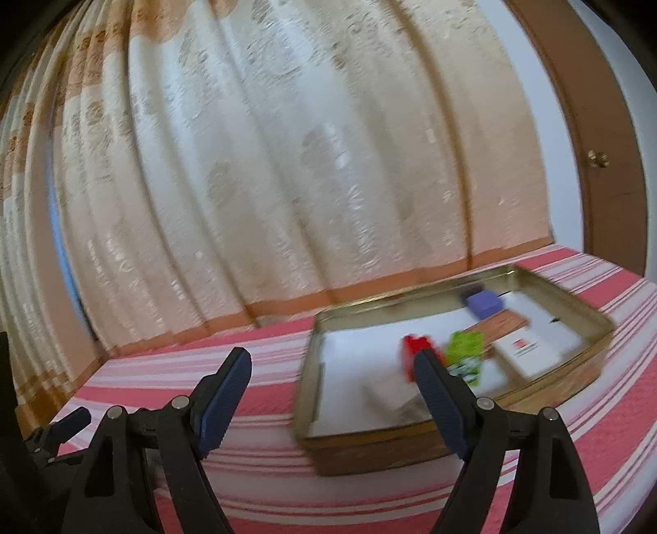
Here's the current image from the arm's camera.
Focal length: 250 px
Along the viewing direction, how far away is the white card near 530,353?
The white card near 530,353 sits about 6.2 in away.
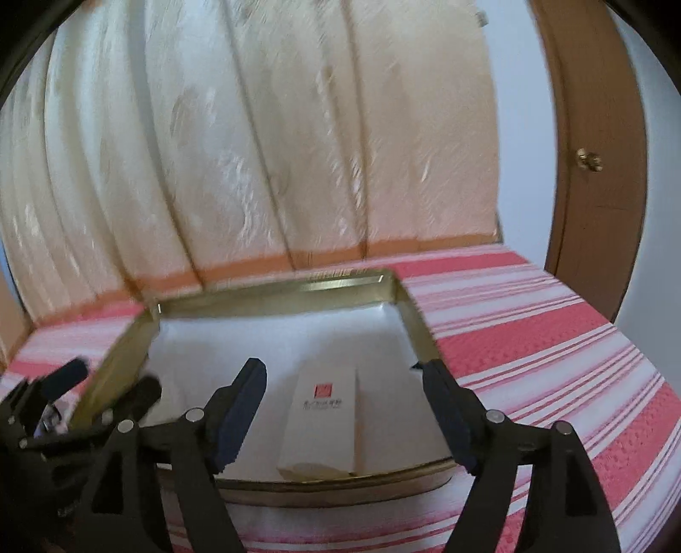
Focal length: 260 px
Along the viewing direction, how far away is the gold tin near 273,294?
The gold tin near 273,294 sits about 10.7 in away.
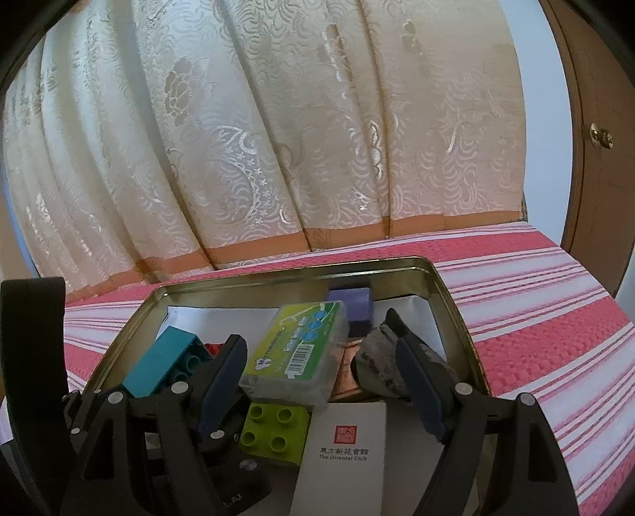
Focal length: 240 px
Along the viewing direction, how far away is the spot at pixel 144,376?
The spot at pixel 144,376 sits about 4.8 in away.
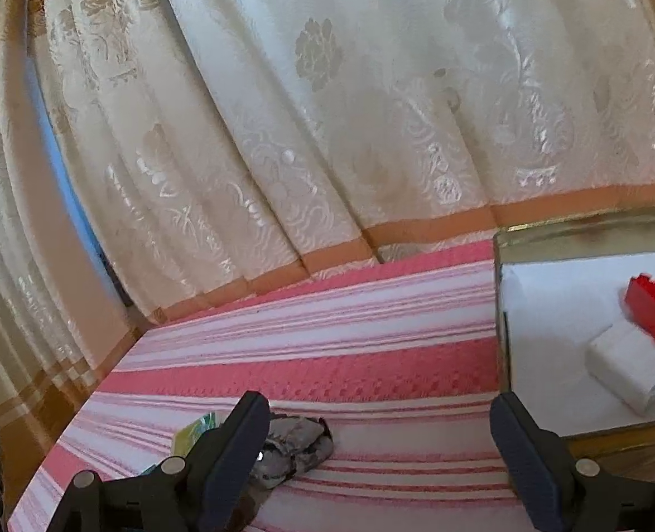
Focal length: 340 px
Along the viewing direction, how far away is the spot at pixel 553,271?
The spot at pixel 553,271 sits about 9.3 in away.
